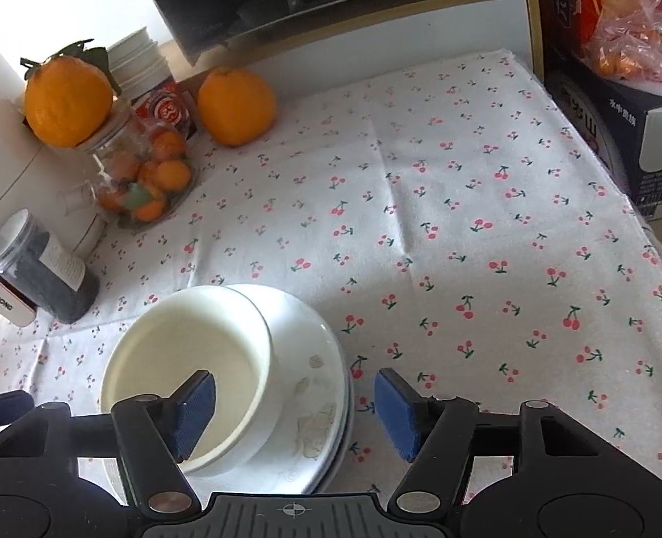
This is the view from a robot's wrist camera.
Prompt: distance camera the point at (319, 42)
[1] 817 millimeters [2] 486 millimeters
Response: [2]

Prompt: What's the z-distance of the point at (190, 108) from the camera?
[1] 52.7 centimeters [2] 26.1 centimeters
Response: [1]

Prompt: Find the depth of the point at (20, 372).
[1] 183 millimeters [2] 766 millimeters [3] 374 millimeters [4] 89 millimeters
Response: [3]

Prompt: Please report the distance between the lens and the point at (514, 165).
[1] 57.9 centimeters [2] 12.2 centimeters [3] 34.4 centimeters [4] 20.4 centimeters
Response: [3]

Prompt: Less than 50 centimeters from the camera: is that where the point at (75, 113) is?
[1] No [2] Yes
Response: [2]

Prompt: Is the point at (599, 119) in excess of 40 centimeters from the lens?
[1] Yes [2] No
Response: [1]

